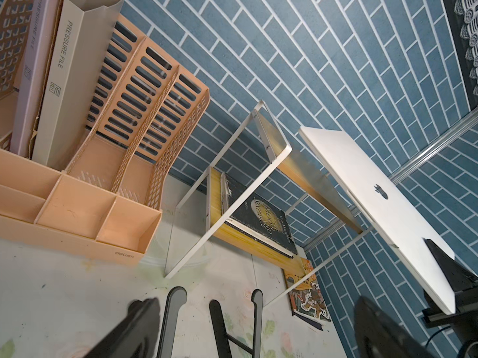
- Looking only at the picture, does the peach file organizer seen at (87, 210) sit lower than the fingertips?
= no
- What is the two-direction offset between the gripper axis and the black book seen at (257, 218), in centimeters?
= 0.3 right, then 22.0 down
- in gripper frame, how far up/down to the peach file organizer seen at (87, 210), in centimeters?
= 13.5 down
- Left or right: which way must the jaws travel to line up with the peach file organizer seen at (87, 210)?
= left
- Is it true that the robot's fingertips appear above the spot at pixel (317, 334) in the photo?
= yes
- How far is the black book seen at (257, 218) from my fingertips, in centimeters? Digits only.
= 40.5
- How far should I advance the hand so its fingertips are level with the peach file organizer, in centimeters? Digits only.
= 25.2
